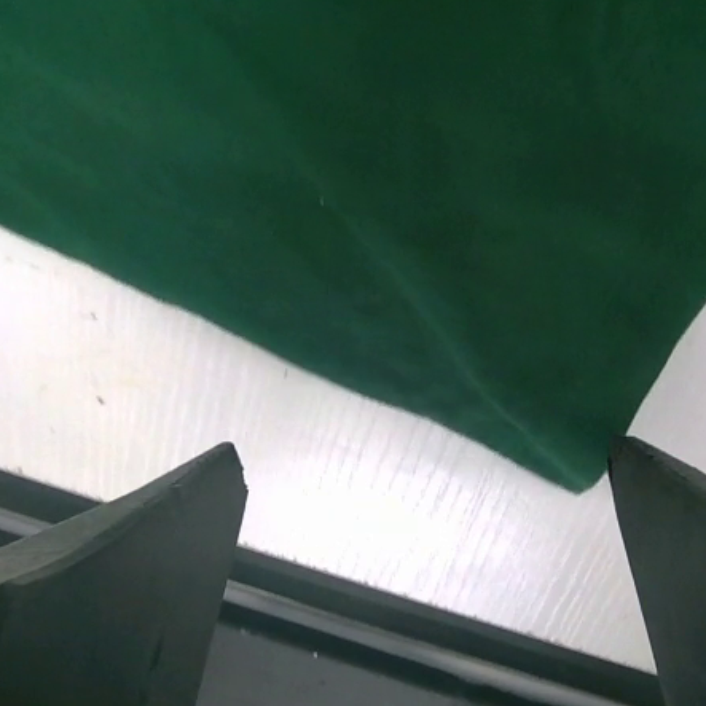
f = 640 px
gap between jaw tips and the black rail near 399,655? 12.5cm in a straight line.
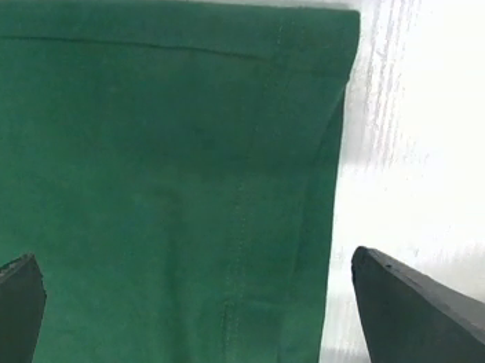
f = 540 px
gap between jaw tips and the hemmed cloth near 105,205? 6.7cm in a straight line.
